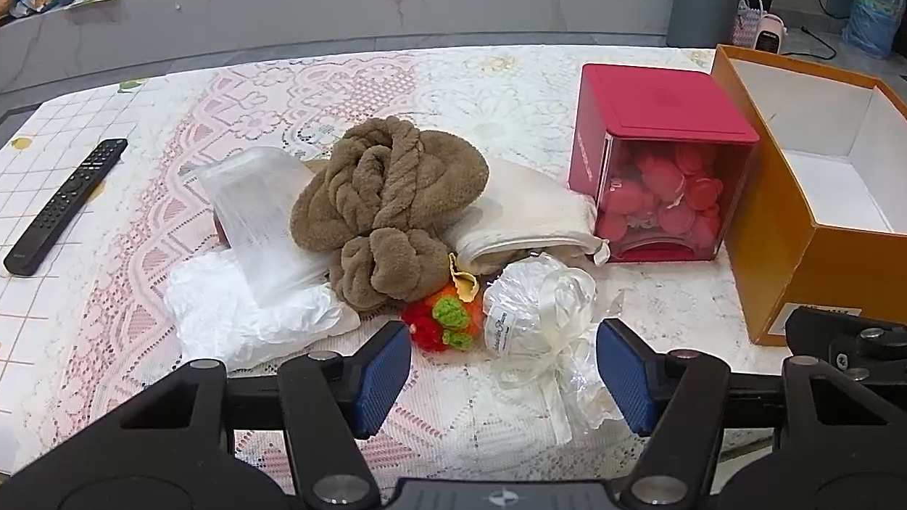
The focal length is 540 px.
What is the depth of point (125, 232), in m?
0.416
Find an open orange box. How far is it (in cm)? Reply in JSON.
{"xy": [842, 212], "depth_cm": 47.8}
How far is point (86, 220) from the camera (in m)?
0.423
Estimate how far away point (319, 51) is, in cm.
173.9
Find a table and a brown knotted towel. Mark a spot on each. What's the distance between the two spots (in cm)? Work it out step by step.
Table: pixel (139, 183), depth ≈ 47.2 cm
Brown knotted towel: pixel (389, 201), depth ≈ 33.5 cm
Gap in the image plane ≈ 30.6 cm
Depth gap = 47.2 - 33.5 = 13.7 cm
Total distance = sqrt(gap in the image plane^2 + depth gap^2) = sqrt(30.6^2 + 13.7^2) = 33.5 cm
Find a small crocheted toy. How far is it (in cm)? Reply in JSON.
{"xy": [444, 317], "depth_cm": 32.0}
